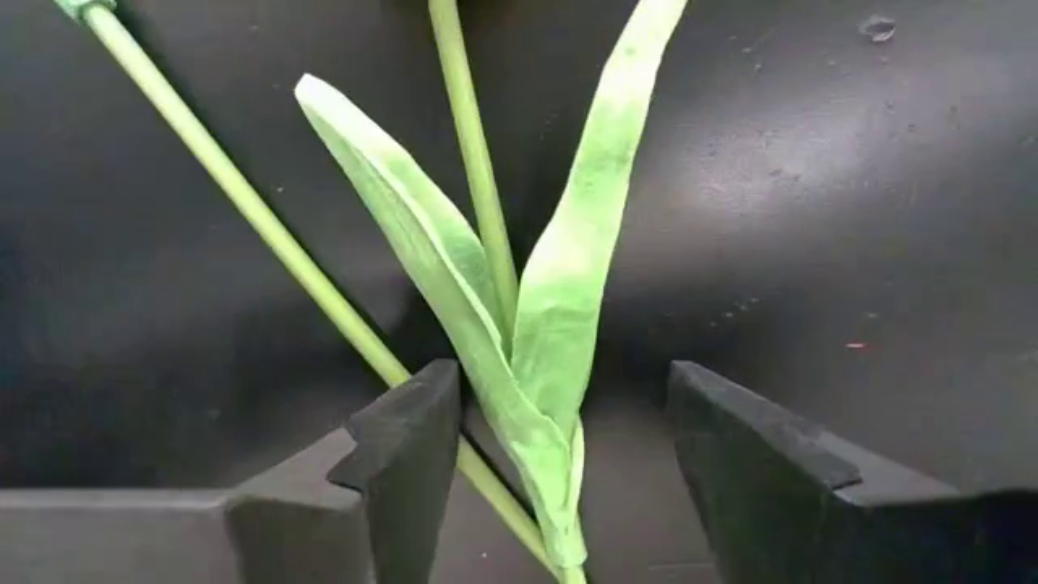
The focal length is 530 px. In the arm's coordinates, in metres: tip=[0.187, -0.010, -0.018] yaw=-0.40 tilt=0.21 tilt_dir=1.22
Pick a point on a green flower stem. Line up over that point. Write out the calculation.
Green flower stem: at (221, 176)
Going straight down, the gripper lands at: (570, 388)
Offset right in the image ≈ -0.063 m
Offset up in the image ≈ 0.043 m
Image right, in the arm's axes = (cos(yaw), sin(yaw)) = (cos(-0.40), sin(-0.40)) = (0.921, -0.389)
Image up, in the arm's axes = (-sin(yaw), cos(yaw)) = (0.389, 0.921)
Move = offset right × image right + offset up × image up = -0.063 × (0.921, -0.389) + 0.043 × (0.389, 0.921) = (-0.041, 0.064) m
New position = tip + move = (0.187, -0.010) + (-0.041, 0.064) = (0.146, 0.054) m
Distance to move = √((-0.041)² + 0.064²) = 0.076 m
Lined up before the move (within 0.02 m)? 0.076 ≥ 0.02, so no
